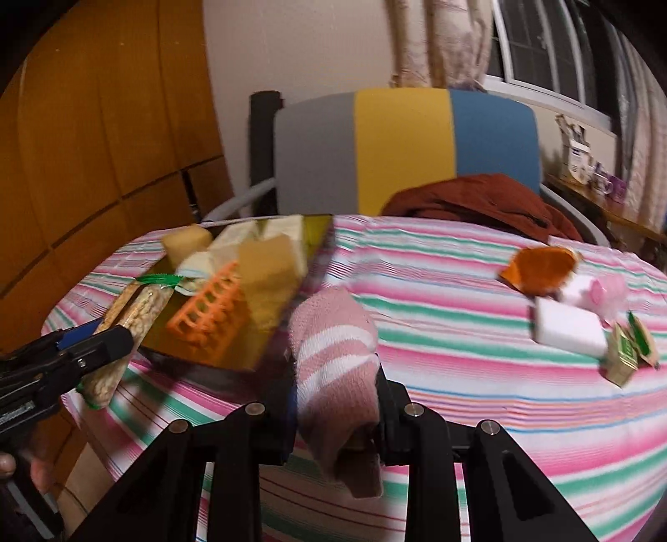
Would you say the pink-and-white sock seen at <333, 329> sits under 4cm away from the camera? No
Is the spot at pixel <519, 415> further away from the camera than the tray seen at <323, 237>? No
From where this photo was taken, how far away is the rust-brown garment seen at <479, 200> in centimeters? Roughly 42.1cm
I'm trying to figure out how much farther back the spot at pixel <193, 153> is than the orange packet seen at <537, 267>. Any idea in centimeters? Roughly 85.6cm
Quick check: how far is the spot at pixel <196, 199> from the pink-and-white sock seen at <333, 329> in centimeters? Roughly 140.4cm
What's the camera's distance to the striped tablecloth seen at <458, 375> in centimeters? Roughly 18.7cm
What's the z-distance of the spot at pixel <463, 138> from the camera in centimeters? Roughly 72.7cm
